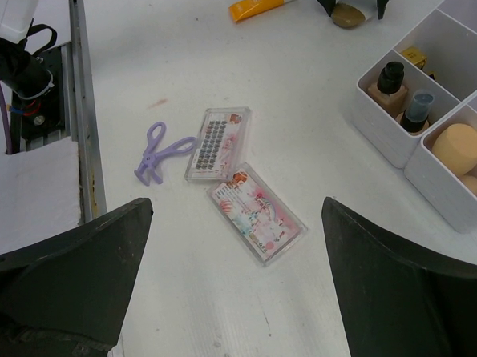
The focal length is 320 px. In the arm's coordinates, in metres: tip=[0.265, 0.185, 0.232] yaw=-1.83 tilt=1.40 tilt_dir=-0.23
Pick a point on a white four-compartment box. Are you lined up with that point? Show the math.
White four-compartment box: at (460, 37)
Spot straight below the gripper: (274, 284)
Error right in the image: about 0.201 m
Error up in the image: about 0.212 m
Image right, in the arm's axes = (cos(yaw), sin(yaw)) = (cos(-1.83), sin(-1.83)) = (-0.256, -0.967)
Image up, in the arm's axes = (-sin(yaw), cos(yaw)) = (0.967, -0.256)
Move = error right * image right + error up * image up = 0.201 * (-0.256, -0.967) + 0.212 * (0.967, -0.256) = (0.154, -0.249) m
Target = tip + move = (0.265, 0.185) + (0.154, -0.249) = (0.419, -0.064) m
Length of the move = sqrt(0.154^2 + (-0.249)^2) = 0.293 m
Lined up (within 0.02 m)? 0.293 >= 0.02, so no
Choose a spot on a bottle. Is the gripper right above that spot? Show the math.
Bottle: at (389, 91)
Spot straight below the gripper: (274, 284)
Error right in the image: about 0.132 m
Error up in the image: about 0.176 m
Image right, in the arm's axes = (cos(yaw), sin(yaw)) = (cos(-1.83), sin(-1.83)) = (-0.256, -0.967)
Image up, in the arm's axes = (-sin(yaw), cos(yaw)) = (0.967, -0.256)
Move = error right * image right + error up * image up = 0.132 * (-0.256, -0.967) + 0.176 * (0.967, -0.256) = (0.136, -0.173) m
Target = tip + move = (0.265, 0.185) + (0.136, -0.173) = (0.401, 0.012) m
Length of the move = sqrt(0.136^2 + (-0.173)^2) = 0.220 m
Lined up (within 0.02 m)? 0.220 >= 0.02, so no
